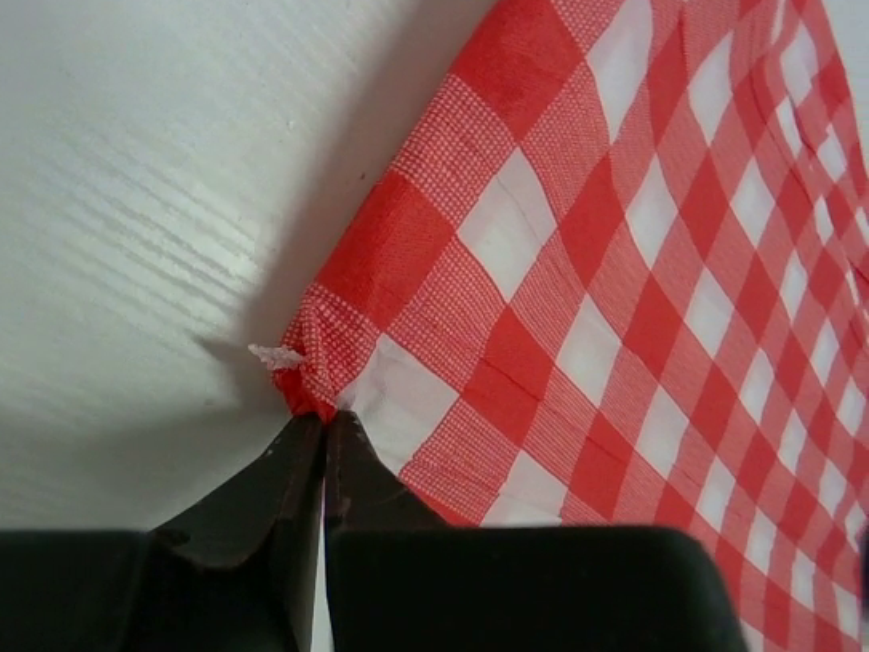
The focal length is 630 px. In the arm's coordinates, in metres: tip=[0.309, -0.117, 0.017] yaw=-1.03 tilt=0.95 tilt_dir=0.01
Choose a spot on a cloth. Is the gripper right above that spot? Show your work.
Cloth: at (586, 311)
Going straight down, the gripper lands at: (319, 419)
Gap right in the image ≈ 0.095 m
Gap up in the image ≈ 0.024 m
Image right, in the arm's axes = (cos(yaw), sin(yaw)) = (cos(-1.03), sin(-1.03)) = (0.515, -0.857)
Image up, in the arm's axes = (-sin(yaw), cos(yaw)) = (0.857, 0.515)
Move = gap right × image right + gap up × image up = 0.095 × (0.515, -0.857) + 0.024 × (0.857, 0.515) = (0.069, -0.069) m
New position = tip + move = (0.309, -0.117) + (0.069, -0.069) = (0.378, -0.186) m
Distance to move = √(0.069² + (-0.069)²) = 0.098 m
Lined up (within 0.02 m)? 0.098 ≥ 0.02, so no
